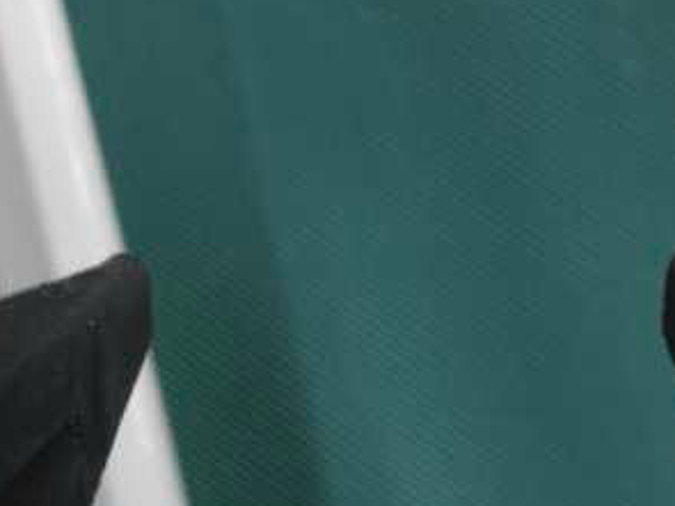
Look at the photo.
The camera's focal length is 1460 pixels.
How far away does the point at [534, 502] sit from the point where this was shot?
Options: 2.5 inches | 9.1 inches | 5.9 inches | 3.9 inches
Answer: 9.1 inches
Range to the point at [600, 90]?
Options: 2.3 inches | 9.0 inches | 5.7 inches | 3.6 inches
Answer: 9.0 inches
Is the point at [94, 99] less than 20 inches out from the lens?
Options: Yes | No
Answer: Yes
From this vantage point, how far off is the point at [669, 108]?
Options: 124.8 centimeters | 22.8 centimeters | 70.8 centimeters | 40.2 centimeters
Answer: 22.8 centimeters
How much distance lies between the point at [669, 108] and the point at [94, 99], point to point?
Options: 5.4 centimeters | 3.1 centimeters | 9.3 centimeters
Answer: 9.3 centimeters
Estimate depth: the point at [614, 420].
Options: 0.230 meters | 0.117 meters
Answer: 0.230 meters
